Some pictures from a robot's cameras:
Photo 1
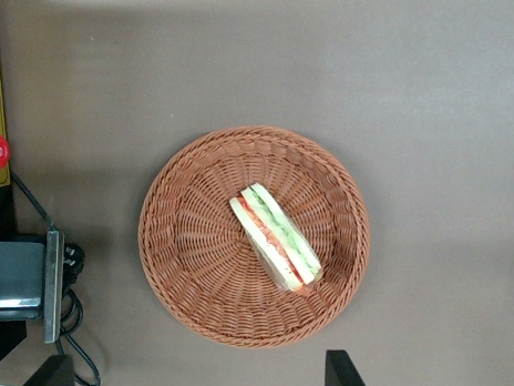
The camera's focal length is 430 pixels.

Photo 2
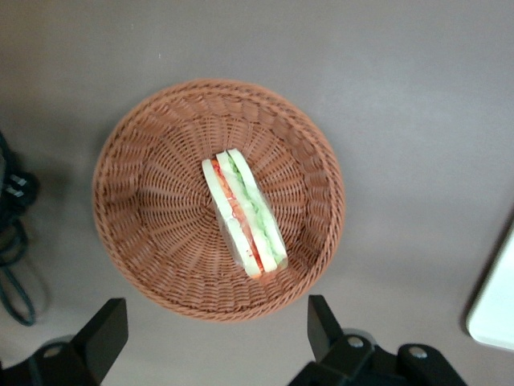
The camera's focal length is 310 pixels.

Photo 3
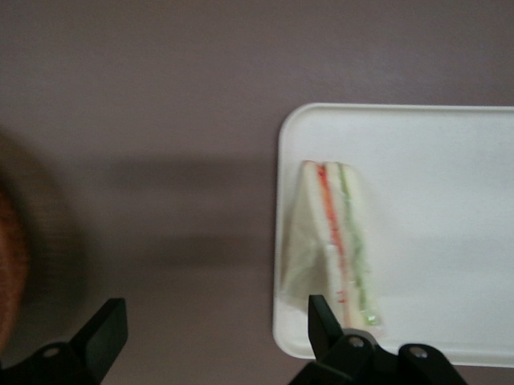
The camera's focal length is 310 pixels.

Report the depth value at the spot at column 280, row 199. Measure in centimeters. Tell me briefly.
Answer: 30.9 cm or so.
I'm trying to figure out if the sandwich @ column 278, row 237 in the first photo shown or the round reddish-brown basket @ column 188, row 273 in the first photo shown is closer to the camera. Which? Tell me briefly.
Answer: The sandwich.
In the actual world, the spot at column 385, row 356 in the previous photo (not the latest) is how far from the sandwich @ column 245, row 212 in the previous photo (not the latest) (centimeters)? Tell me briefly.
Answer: It comes to 22.7 cm.
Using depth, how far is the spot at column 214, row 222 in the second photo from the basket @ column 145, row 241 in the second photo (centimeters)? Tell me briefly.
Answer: Around 9.7 cm.
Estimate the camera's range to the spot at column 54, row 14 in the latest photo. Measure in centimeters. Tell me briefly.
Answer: Depth: 28.4 cm.
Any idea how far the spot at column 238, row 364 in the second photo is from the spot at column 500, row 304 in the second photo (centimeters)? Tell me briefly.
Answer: About 39.4 cm.
